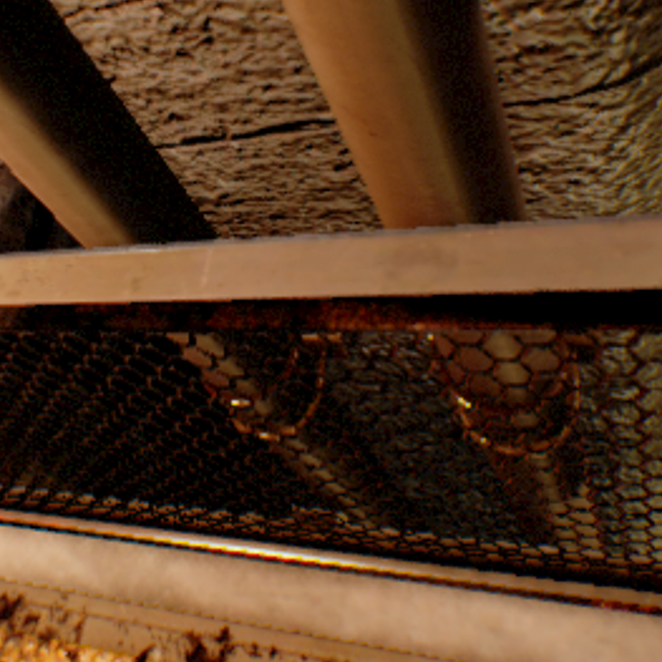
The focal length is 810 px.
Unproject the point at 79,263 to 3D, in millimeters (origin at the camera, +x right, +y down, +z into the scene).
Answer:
(-283, -76, 874)

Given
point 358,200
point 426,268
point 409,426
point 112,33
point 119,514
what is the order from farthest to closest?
point 119,514, point 358,200, point 112,33, point 409,426, point 426,268

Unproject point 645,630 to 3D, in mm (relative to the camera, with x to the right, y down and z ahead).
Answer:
(539, 512, 1764)

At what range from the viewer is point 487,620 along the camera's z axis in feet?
6.01

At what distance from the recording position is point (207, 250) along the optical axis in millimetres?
832

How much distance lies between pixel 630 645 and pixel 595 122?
0.96 metres

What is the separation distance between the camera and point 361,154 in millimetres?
1052

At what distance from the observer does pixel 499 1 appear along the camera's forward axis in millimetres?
1241

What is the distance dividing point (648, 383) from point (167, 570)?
1.37 metres

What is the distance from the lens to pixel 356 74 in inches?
35.0

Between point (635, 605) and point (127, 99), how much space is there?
129 cm

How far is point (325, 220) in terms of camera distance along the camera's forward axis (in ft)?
6.06

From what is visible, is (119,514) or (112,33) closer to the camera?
(112,33)

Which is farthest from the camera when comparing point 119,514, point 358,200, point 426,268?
point 119,514

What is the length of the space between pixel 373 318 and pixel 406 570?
1.07m

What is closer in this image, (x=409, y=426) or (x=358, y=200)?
(x=409, y=426)

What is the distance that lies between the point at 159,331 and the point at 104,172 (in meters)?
0.39

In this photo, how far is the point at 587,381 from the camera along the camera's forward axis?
8.00 ft

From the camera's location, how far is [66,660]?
1.90 meters

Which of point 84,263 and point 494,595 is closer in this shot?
point 84,263

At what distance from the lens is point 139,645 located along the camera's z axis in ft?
6.18

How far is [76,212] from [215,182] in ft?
1.89

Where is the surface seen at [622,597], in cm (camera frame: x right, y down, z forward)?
(48, 43, 166)
